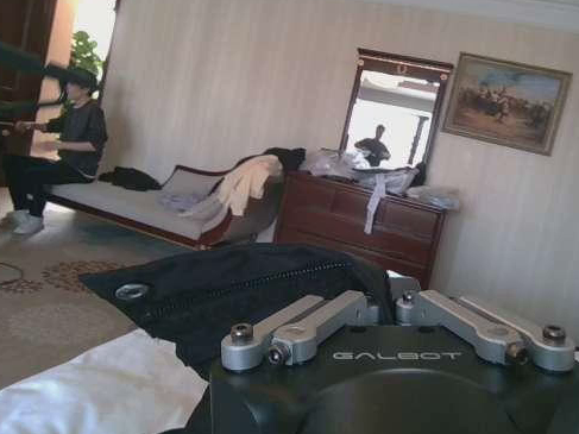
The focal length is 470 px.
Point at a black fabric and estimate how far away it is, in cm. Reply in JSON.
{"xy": [127, 177], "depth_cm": 403.4}
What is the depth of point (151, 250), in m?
3.616
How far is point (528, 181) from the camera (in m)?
3.441
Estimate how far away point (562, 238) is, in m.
3.390
